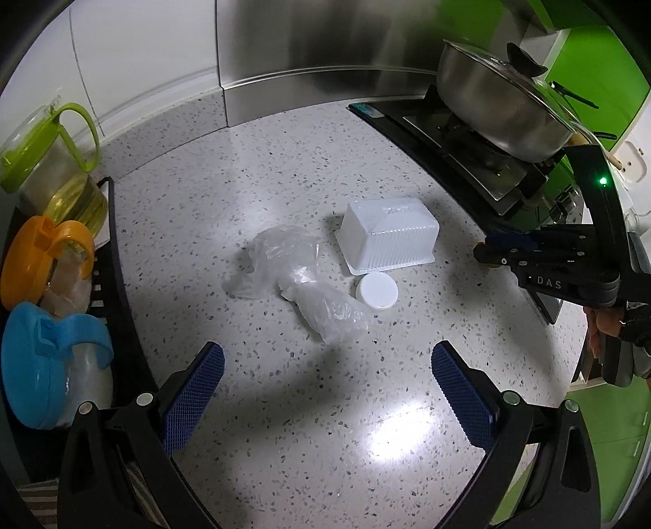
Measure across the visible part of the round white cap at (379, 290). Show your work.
Physical size ≈ 3.2 cm
Edges: (361, 280), (396, 301)
Size in pixels = √((396 - 361)² + (301 - 280)²) = 41 px
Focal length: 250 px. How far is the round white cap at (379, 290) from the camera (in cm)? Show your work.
Distance from the camera = focal length · physical size / size in pixels = 250 · 3.2 / 41 = 19.5 cm
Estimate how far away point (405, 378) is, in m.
0.173
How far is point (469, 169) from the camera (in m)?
0.283
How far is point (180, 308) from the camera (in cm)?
17.1
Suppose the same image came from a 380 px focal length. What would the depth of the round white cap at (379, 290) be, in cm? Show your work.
Distance from the camera = focal length · physical size / size in pixels = 380 · 3.2 / 41 = 29.7 cm
